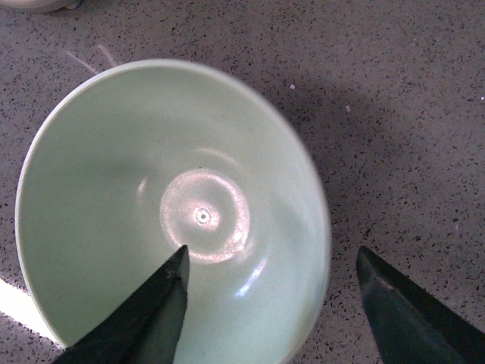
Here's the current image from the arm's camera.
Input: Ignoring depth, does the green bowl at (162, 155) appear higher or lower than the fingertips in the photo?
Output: higher
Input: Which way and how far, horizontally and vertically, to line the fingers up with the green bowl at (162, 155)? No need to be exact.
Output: left by 0.05 m; up by 0.00 m
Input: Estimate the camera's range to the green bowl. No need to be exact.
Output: 0.16 m
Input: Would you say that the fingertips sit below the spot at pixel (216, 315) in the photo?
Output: no
